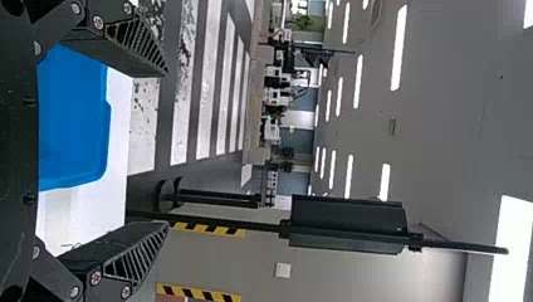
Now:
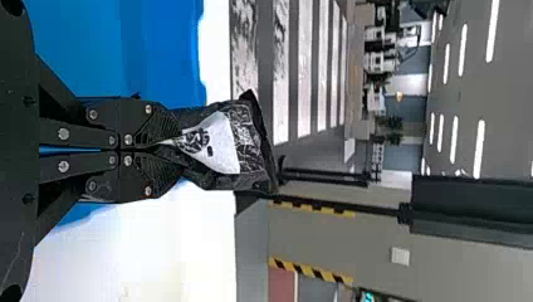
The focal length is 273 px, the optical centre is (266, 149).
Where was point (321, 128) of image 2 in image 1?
[219, 152]
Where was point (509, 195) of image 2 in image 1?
[357, 211]
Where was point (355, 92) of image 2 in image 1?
[254, 121]
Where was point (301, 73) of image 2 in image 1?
[203, 98]
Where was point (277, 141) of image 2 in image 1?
[174, 161]
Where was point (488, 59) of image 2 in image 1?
[355, 106]
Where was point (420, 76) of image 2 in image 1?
[309, 112]
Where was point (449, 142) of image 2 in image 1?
[328, 171]
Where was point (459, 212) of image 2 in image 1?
[325, 225]
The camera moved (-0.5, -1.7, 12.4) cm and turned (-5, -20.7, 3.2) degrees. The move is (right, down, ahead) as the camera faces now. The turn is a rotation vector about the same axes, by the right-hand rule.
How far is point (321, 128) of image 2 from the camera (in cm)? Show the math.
Match in image 1: (219, 152)
Lens distortion: small
With the camera's turn undone = (219, 152) rotated by (5, 20.7, -3.2) degrees = (318, 128)
Disparity in x = 318 - 321 = -3 px, too small to triangulate
Estimated depth ~ 439.4 cm
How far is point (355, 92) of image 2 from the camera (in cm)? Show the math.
Match in image 1: (254, 121)
Lens distortion: small
With the camera's turn undone = (254, 121) rotated by (5, 20.7, -3.2) degrees = (354, 92)
Disparity in x = 354 - 355 = -1 px, too small to triangulate
Estimated depth ~ 679.1 cm
